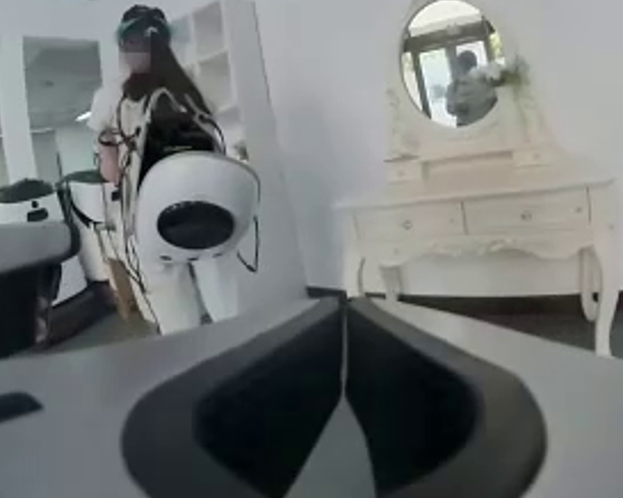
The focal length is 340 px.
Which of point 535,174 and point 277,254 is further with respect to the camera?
point 277,254

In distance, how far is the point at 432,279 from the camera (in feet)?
5.77

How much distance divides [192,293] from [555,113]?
1563mm

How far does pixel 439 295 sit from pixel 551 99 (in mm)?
1093

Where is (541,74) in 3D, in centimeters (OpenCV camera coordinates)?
(93.3, -63.9, 107.8)

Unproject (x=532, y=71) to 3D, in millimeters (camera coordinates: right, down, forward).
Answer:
(901, -656, 1093)

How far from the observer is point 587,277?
1273 mm

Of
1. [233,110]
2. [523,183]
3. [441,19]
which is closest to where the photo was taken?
[523,183]

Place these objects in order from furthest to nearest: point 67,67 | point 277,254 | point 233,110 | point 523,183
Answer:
point 67,67 > point 277,254 > point 233,110 > point 523,183

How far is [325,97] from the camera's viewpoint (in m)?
1.65

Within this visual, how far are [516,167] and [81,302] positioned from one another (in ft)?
9.12

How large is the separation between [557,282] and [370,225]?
0.96 meters

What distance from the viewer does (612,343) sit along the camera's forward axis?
1.17 meters

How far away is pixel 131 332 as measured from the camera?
2245 mm

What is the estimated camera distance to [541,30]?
1.00 m

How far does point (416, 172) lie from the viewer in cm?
139.5

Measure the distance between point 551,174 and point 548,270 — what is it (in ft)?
1.93

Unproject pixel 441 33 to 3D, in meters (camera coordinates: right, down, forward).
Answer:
(0.563, -0.894, 1.207)

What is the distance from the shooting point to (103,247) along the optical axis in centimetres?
230.4

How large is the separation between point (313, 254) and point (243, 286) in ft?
1.54

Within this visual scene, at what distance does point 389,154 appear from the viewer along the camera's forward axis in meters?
1.53

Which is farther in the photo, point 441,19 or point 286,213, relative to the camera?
point 286,213

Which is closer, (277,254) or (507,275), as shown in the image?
(507,275)
